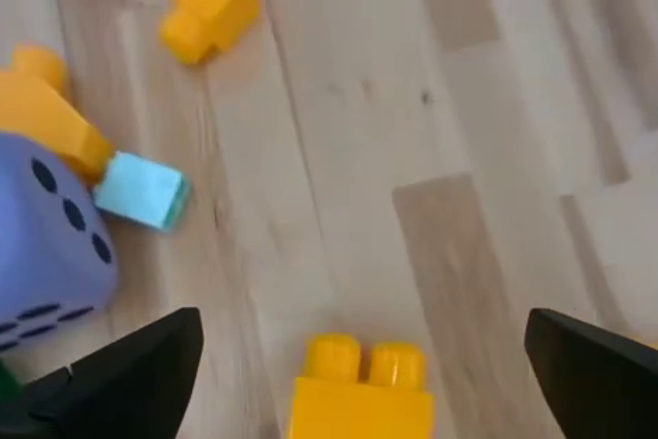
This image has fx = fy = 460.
> Determine the distance from the yellow block at pixel (x=361, y=414) to the pale blue brick at pixel (x=141, y=191).
(1) 3.3 cm
(2) 34.3 cm
(3) 7.2 cm
(4) 15.7 cm
(4)
> Out of the pale blue brick at pixel (x=141, y=191) and the yellow block at pixel (x=361, y=414), which is closer in?
(1) the yellow block
(2) the pale blue brick
(1)
> Tell me if the pale blue brick at pixel (x=141, y=191) is wider than 2 cm.
(1) No
(2) Yes
(2)
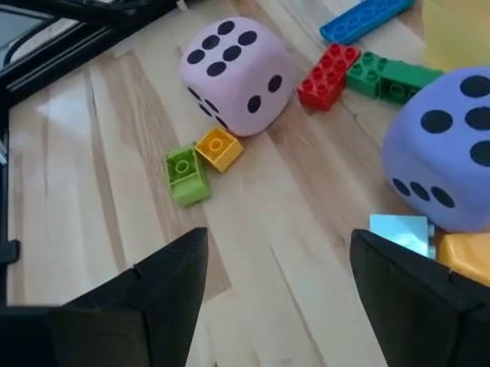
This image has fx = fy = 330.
> Determine the distance from the purple die at pixel (x=475, y=143) to the green block at pixel (x=186, y=175).
(1) 22.8 cm
(2) 61.7 cm
(3) 37.5 cm
(1)
> Out of the pink die at pixel (x=233, y=70) and the green block at pixel (x=186, y=175), which is closer in?
(1) the green block
(2) the pink die
(2)
> Tell me if the red block at pixel (x=328, y=75) is wider than 2 cm.
(1) Yes
(2) No
(1)
